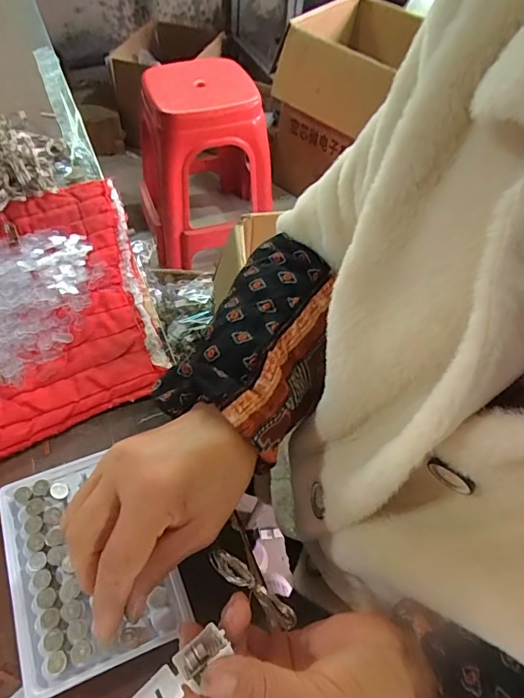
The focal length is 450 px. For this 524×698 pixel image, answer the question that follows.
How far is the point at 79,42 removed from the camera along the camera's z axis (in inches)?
80.77

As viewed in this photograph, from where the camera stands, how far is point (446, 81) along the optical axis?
0.673 feet

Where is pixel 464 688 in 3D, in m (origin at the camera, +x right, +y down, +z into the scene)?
(0.096, 0.162, 0.209)

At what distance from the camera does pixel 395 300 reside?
0.239 m

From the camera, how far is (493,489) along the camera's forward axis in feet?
0.742

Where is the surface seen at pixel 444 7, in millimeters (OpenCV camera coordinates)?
(79, -149, 211)

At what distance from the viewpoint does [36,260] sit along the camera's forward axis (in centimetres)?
44.1

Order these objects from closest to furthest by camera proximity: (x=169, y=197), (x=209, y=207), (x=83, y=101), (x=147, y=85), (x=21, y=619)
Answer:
(x=21, y=619) < (x=147, y=85) < (x=169, y=197) < (x=209, y=207) < (x=83, y=101)

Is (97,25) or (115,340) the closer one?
(115,340)

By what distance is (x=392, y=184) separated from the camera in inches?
9.15

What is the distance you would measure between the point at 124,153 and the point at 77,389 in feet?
5.650

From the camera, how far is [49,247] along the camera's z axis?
45.7 centimetres

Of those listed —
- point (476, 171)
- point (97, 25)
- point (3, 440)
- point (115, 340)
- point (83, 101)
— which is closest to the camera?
point (476, 171)

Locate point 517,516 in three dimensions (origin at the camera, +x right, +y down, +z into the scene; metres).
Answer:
(0.120, 0.079, 0.214)

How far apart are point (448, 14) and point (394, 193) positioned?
0.074 meters

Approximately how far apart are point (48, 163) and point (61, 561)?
46.9cm

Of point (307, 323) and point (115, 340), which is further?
point (115, 340)

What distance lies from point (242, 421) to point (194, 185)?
5.052 feet

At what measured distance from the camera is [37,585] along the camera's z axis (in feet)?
0.838

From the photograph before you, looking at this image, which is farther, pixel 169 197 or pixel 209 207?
pixel 209 207

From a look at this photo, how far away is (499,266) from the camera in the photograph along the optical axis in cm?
15.8

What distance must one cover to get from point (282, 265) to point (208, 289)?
2.130 feet

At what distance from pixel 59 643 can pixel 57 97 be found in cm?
69.2
